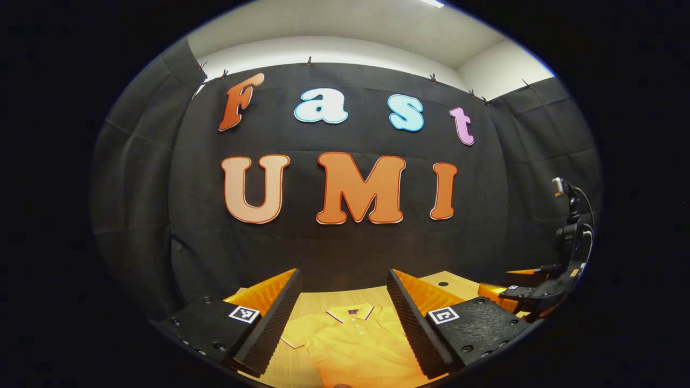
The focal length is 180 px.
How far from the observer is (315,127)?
68.6 centimetres

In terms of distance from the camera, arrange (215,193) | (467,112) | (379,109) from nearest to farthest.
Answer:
(215,193)
(379,109)
(467,112)

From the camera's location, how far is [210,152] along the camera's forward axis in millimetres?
599

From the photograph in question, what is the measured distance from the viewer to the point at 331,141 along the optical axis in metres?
0.70

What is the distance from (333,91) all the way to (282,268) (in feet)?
3.17

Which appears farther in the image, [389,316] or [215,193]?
[215,193]

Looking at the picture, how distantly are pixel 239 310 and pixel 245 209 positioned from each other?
680 mm

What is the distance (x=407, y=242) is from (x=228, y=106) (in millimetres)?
1186

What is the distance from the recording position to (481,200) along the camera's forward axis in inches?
33.75

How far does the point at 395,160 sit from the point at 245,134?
70.2 cm

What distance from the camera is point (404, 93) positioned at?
767mm

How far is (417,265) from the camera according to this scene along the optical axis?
2.573 feet

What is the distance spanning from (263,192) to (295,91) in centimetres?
57.2

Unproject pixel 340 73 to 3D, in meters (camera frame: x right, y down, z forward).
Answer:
(-0.024, -0.760, 0.703)

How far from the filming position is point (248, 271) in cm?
63.6

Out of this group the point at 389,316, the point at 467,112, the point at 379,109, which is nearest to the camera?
the point at 389,316

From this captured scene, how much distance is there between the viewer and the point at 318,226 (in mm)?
692

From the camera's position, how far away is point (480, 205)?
85.7 cm

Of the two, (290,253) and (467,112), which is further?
(467,112)

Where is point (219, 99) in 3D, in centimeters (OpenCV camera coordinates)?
(-68.0, -59.8, 59.3)

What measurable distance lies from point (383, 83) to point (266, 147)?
2.412 feet

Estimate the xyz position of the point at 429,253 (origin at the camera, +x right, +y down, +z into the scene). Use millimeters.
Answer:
(448, 338, 794)
